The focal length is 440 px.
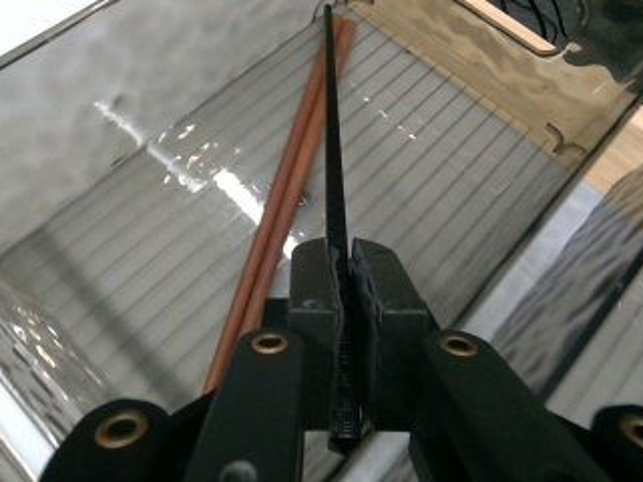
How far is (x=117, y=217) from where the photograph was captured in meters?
0.191

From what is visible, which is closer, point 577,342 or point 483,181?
point 577,342

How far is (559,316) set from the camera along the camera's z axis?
141 mm

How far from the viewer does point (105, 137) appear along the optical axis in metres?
0.184

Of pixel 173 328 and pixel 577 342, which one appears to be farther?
pixel 173 328

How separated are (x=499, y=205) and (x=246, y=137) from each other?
5.01 inches

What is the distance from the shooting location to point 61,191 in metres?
0.183

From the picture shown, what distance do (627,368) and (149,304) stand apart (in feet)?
0.666

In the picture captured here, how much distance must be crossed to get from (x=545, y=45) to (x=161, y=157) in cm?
19.0

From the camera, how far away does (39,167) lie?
0.166m

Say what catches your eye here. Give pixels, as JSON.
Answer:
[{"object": "thin matte black chopstick", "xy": [334, 129]}]

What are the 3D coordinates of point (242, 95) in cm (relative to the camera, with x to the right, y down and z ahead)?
(-4.1, -7.5, 22.3)

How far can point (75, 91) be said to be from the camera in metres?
0.157

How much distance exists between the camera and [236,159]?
0.683 feet

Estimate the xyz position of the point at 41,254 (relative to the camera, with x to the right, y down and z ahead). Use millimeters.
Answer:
(-122, 6, 181)

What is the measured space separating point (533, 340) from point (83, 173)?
0.190 metres

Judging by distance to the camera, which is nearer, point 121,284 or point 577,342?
point 577,342

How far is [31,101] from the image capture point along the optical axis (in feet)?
0.478
